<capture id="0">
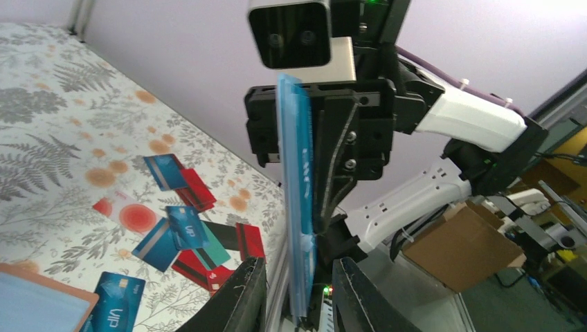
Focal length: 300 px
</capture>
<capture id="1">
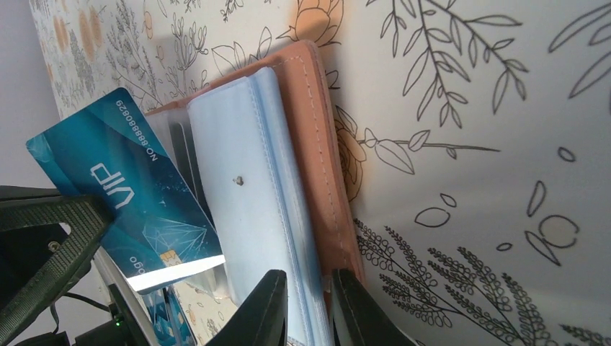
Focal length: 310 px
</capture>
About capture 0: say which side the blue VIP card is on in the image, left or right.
left
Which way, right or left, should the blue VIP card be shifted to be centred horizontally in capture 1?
right
